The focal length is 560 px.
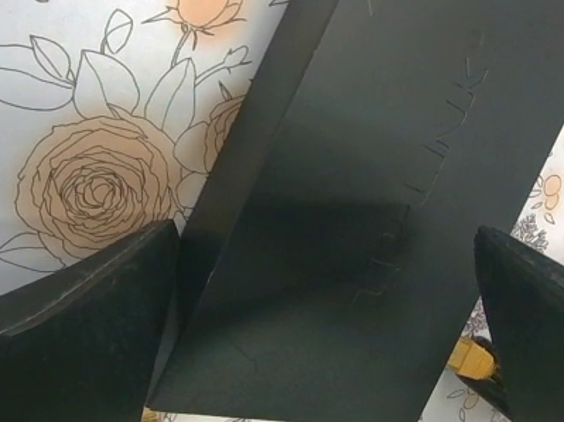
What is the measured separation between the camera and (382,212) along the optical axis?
0.156 metres

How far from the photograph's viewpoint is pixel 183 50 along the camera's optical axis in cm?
14.0

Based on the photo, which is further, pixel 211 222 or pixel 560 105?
pixel 560 105

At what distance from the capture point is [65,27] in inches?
5.00

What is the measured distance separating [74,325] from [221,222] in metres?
0.053

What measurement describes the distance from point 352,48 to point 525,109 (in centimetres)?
6.9

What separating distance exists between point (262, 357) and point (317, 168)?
0.177 ft

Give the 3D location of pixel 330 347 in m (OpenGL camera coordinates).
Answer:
(0.014, -0.040, -0.164)

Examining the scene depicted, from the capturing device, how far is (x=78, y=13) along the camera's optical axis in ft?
0.417

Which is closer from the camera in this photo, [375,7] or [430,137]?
[375,7]

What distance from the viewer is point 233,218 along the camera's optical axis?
13.8 centimetres

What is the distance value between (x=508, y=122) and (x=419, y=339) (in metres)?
0.076

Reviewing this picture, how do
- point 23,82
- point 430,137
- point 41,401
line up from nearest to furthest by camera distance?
point 41,401 < point 23,82 < point 430,137

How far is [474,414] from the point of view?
25.4 centimetres

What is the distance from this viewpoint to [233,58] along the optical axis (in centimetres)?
14.6

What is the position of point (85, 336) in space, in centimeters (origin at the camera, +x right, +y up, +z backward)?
(-3.3, -2.1, -10.0)

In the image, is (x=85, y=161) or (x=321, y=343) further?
(x=321, y=343)

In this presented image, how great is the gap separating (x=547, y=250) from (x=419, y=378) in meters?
0.096

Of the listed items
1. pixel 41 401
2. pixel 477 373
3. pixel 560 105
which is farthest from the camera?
pixel 477 373

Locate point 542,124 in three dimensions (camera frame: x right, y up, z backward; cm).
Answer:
(8.6, 2.8, -17.4)

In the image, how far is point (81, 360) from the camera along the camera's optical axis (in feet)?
0.322

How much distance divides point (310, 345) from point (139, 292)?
5.6 cm

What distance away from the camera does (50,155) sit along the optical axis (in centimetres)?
13.6
